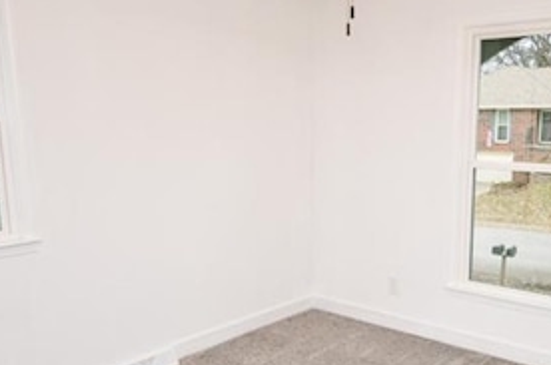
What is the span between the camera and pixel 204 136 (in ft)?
12.0

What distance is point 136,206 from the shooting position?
337 centimetres

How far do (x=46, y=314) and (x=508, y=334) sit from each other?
2687 mm

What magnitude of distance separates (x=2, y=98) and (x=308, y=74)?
2.11 metres

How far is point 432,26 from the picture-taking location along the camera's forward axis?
11.7ft

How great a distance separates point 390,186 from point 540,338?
4.68 feet

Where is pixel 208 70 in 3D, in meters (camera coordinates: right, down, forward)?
(-0.39, -0.69, 3.64)

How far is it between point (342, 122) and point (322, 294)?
1.38 meters

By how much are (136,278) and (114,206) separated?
0.45 m

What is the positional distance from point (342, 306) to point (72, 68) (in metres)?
2.49

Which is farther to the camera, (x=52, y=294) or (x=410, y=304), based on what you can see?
(x=410, y=304)

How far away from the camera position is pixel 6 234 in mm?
2953

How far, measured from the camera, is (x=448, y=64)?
351 cm

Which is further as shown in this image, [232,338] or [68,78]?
[232,338]

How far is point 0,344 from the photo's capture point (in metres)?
2.91

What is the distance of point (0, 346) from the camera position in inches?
114

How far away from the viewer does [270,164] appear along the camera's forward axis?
4.09 meters

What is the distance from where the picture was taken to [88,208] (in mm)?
3178

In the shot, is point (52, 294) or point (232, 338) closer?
point (52, 294)

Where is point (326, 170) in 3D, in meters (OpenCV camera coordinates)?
(0.42, -0.08, 4.29)

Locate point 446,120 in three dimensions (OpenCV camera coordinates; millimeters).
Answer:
(1132, -400, 3551)
